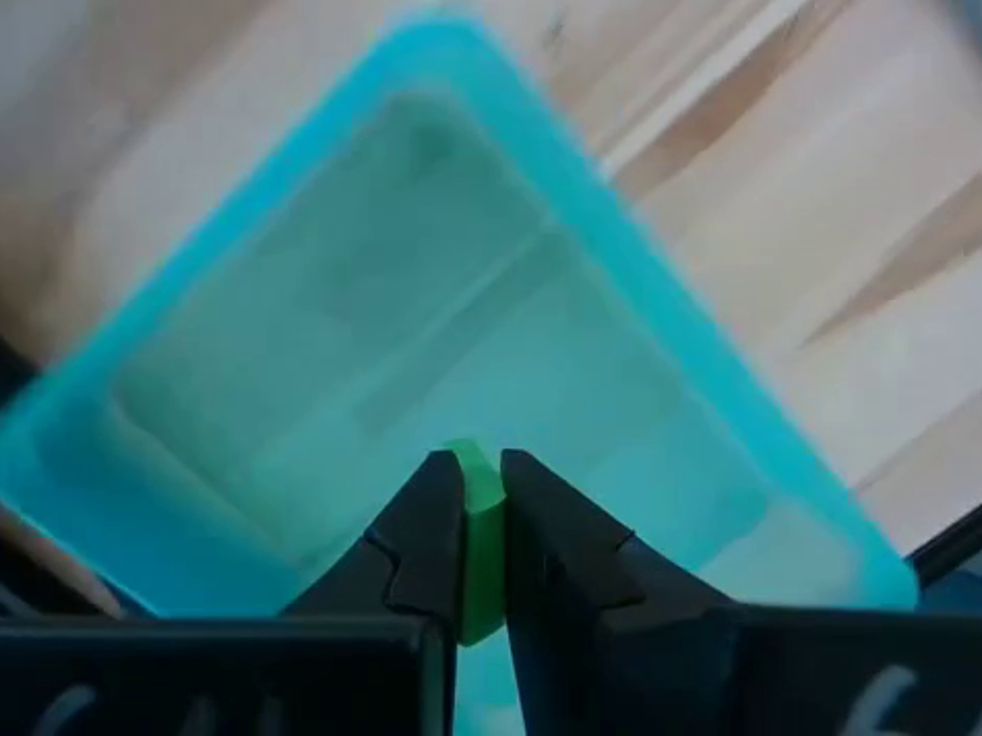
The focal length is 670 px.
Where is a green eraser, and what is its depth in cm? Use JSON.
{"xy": [484, 491], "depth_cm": 9.4}
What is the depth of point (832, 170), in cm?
24.7
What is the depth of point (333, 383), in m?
0.258
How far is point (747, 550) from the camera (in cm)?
29.8
